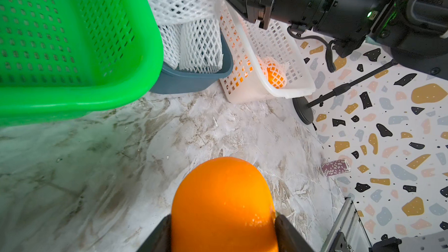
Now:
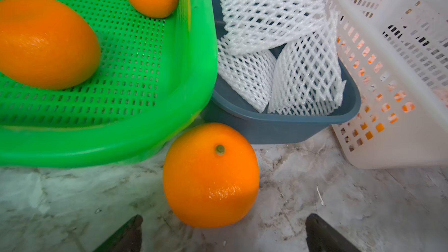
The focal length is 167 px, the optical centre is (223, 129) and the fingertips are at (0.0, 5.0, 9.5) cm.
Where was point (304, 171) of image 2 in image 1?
[206, 109]
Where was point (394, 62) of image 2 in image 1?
[246, 43]
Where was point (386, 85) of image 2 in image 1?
[243, 55]
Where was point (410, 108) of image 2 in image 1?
[252, 69]
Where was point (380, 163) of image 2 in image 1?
[241, 100]
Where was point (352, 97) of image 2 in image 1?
[228, 61]
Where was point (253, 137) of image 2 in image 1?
[173, 89]
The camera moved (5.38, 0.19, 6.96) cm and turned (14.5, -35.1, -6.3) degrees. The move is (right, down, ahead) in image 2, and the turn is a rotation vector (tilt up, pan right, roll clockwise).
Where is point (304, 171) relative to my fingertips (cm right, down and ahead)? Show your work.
Same point in image 1: (206, 109)
Lens distortion: small, but non-square pixels can throw off triangulation
Depth by eye ≈ 18.0 cm
Right of the camera ≈ 8.8 cm
Down from the camera ≈ 4.2 cm
From the fingertips = (right, down, depth) - fingertips = (8.8, 4.2, 18.0) - (0.0, 5.0, 9.5) = (8.8, -0.8, 8.5) cm
Between the fingers? no
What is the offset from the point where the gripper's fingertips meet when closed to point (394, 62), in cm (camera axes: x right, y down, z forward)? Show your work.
Same point in image 1: (246, 43)
Lens distortion: small, but non-square pixels can throw off triangulation
Depth by eye ≈ 12.3 cm
Right of the camera ≈ 12.7 cm
Down from the camera ≈ -4.7 cm
From the fingertips = (right, down, depth) - fingertips = (12.7, -4.7, 12.3) - (0.0, 5.0, 9.5) = (12.7, -9.7, 2.8) cm
Between the fingers? no
